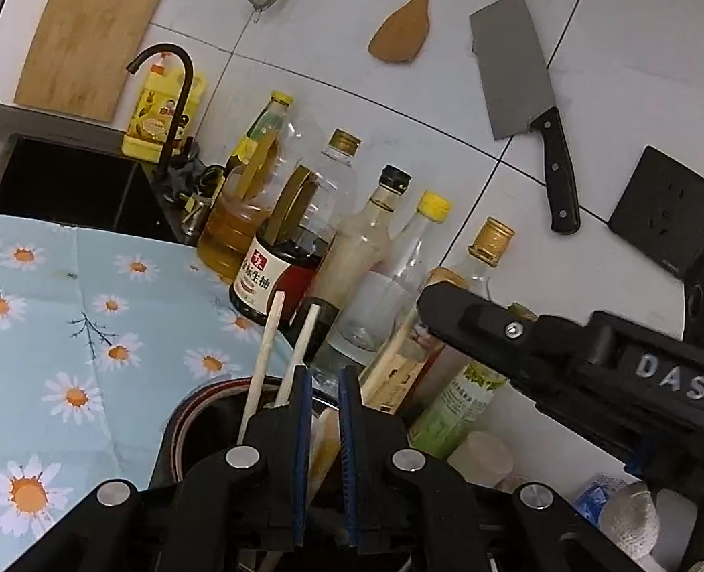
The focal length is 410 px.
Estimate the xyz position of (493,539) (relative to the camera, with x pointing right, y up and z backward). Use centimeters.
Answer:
(2.8, -4.9, -6.6)

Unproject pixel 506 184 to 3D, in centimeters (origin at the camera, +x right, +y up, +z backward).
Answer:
(16.2, 10.5, -40.3)

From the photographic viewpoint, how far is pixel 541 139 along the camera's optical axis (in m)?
0.373

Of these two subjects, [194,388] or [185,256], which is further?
[185,256]

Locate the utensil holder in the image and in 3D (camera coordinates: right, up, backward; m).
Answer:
[183, 430], at (-0.057, -0.050, -0.128)

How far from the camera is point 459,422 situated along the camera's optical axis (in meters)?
0.357

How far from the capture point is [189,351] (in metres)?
0.405

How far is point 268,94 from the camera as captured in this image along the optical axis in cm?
74.0

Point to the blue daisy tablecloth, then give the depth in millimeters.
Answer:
(11, 331), 280 millimeters

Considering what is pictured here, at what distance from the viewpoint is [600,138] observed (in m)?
0.329

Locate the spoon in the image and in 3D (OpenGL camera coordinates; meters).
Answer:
(321, 443), at (-0.009, -0.049, -0.123)

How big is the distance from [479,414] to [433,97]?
0.371 m

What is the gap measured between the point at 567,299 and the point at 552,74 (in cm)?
23.6

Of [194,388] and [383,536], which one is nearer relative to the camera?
[383,536]

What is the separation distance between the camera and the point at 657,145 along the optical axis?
28.8 cm

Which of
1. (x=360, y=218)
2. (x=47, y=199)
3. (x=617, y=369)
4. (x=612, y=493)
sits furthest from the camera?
(x=47, y=199)

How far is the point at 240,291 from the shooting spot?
51.7 cm

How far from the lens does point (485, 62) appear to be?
1.349 feet

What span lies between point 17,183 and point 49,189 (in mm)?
81

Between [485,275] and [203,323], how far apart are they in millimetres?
314
